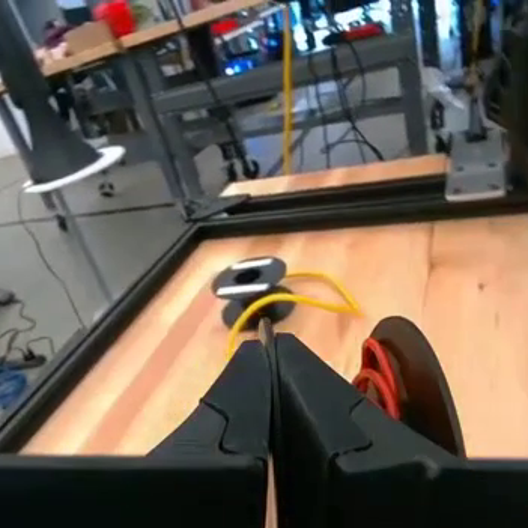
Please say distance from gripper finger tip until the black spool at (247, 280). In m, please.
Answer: Approximately 0.327m.
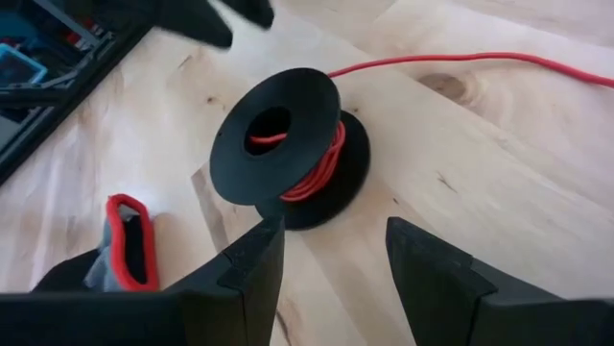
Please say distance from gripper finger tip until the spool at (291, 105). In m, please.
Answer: Approximately 0.055m.
